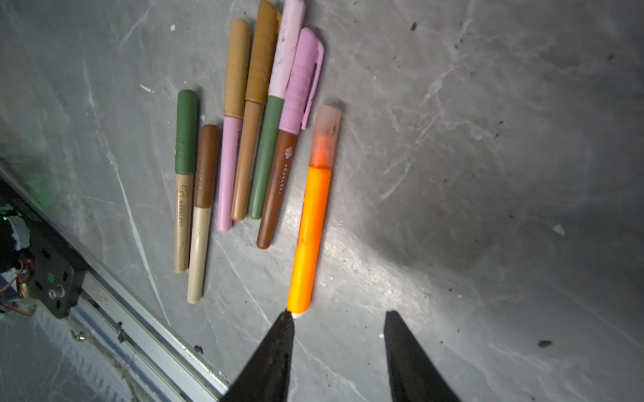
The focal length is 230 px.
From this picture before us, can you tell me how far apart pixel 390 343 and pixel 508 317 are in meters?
0.09

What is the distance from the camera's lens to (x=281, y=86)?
0.14 metres

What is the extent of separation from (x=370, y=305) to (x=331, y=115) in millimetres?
118

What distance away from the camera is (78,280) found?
0.23m

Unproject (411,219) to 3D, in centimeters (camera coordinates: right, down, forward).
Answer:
(4.6, 1.4, 13.8)

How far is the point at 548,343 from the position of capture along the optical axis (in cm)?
12.4

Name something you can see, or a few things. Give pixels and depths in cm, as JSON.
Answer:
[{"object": "orange pen", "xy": [312, 226], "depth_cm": 14.4}, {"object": "translucent cap", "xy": [327, 136], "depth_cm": 13.7}]

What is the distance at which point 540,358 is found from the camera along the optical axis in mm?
126

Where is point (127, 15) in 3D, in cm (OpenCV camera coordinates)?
(-17.5, -13.9, 18.8)

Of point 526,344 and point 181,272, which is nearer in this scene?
point 526,344

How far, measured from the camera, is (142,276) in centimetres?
21.4

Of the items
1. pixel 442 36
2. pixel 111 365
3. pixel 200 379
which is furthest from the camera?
pixel 111 365

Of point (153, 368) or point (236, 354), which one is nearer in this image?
point (236, 354)

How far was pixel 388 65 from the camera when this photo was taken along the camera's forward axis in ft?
0.44

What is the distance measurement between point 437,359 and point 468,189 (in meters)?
0.10

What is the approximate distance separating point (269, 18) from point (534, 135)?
16.4 cm

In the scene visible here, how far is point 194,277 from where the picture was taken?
0.599 feet

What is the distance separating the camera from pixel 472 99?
0.405 feet
